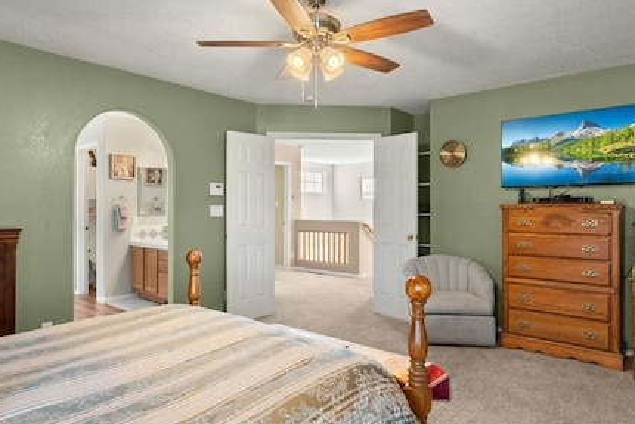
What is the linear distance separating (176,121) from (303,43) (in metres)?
2.31

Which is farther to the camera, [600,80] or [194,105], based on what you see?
[194,105]

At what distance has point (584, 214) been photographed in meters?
3.34

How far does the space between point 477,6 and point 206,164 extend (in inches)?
118

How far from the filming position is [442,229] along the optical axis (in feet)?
15.4

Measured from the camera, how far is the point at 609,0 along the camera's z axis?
249 cm

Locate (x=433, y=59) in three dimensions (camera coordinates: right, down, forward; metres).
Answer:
(0.94, -1.24, 3.47)

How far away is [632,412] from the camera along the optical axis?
2525 millimetres

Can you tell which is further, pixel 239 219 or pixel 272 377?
pixel 239 219

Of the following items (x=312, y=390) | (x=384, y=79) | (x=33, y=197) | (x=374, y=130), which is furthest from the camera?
(x=374, y=130)

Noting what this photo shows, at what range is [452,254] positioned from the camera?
462cm

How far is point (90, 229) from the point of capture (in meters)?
6.25

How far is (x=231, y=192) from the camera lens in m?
4.57

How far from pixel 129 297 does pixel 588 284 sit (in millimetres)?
5214

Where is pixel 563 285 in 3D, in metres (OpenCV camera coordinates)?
(2.01, 0.60, 3.45)

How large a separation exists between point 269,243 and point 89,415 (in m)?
3.81

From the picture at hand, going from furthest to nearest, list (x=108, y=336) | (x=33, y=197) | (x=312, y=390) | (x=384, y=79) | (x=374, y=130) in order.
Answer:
(x=374, y=130) → (x=384, y=79) → (x=33, y=197) → (x=108, y=336) → (x=312, y=390)

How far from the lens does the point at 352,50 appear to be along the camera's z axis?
242cm

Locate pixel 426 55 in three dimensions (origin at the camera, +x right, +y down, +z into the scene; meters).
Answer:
(0.86, -1.24, 3.37)

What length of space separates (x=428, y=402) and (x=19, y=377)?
1.44 m

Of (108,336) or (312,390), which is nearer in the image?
(312,390)

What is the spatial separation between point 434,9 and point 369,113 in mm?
2464

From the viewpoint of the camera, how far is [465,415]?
8.25ft
